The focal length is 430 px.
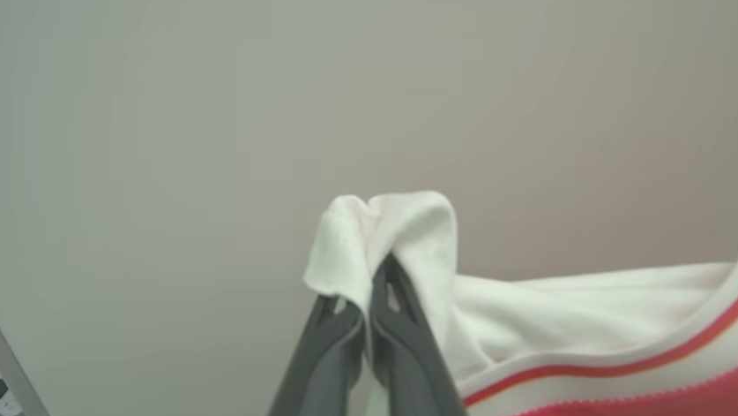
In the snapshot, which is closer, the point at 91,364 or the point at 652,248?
the point at 652,248

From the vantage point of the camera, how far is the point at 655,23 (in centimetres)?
23.8

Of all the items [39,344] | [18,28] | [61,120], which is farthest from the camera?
[39,344]

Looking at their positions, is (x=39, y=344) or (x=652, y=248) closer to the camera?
(x=652, y=248)

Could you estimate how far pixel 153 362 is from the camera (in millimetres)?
351

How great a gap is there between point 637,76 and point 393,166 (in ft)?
0.48

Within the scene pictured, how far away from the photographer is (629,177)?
276mm

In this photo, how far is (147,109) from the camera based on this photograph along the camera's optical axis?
0.25 meters

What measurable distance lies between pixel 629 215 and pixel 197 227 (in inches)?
11.42

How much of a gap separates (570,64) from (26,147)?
336 mm

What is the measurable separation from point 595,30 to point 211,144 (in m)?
0.23

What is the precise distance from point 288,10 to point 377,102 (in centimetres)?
6.9

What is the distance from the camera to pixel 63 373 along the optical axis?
36.0 cm

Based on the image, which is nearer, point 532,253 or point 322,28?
point 322,28

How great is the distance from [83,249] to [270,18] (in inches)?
8.42

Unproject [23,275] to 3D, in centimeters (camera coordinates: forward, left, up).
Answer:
(31.0, 26.6, -5.1)

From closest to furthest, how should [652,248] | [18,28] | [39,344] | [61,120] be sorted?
[18,28], [61,120], [652,248], [39,344]

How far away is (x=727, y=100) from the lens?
0.26m

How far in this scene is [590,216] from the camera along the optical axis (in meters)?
0.29

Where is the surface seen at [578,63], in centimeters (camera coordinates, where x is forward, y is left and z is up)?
(24.7, -11.7, 8.1)

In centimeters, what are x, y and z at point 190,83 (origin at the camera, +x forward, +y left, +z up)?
(24.8, 10.4, 7.3)

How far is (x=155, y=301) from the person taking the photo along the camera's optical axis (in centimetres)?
32.0

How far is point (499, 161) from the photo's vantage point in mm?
271
